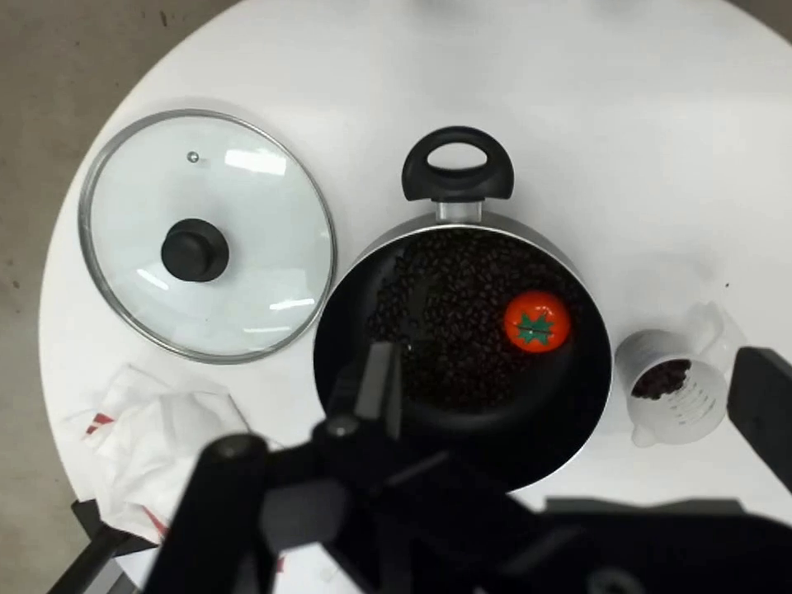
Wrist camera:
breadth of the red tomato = 61mm.
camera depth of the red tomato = 544mm.
